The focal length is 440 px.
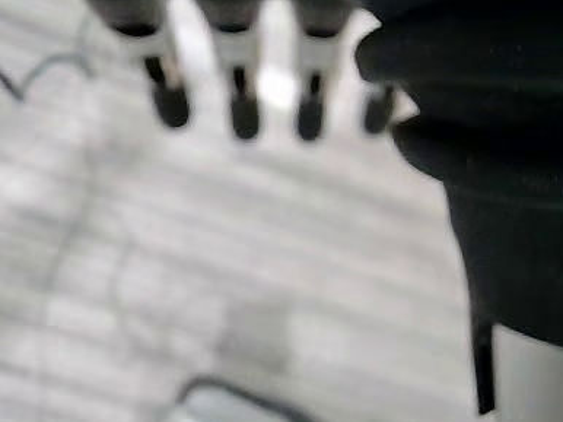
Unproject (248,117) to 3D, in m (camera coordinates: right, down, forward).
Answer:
(-0.017, -0.047, 0.226)

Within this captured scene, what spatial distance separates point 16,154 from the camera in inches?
20.02

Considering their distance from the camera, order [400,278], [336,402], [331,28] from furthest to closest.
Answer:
1. [400,278]
2. [336,402]
3. [331,28]

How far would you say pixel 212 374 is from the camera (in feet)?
1.532

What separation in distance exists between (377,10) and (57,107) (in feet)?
1.871

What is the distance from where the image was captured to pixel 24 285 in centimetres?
45.7

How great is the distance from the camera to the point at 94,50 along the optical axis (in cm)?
59.2

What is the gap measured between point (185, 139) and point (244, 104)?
377mm

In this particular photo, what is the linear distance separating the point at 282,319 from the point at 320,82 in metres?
0.384

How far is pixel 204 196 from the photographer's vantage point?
549 mm

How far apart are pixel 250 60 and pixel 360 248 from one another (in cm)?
41.9

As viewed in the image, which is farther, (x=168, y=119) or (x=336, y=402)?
(x=336, y=402)

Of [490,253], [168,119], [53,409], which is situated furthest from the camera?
[53,409]

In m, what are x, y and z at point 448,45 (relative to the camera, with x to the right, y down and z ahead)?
(0.020, -0.020, 0.055)

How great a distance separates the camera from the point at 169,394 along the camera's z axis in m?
0.448

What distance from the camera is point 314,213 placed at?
1.892ft

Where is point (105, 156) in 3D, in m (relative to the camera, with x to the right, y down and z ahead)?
(-0.217, -0.066, 0.538)

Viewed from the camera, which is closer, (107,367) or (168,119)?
(168,119)

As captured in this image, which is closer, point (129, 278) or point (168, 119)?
point (168, 119)

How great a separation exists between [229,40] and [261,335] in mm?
394

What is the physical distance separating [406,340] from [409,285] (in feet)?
0.231

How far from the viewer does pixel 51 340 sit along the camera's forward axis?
1.452ft

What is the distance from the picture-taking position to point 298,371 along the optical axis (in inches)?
19.24
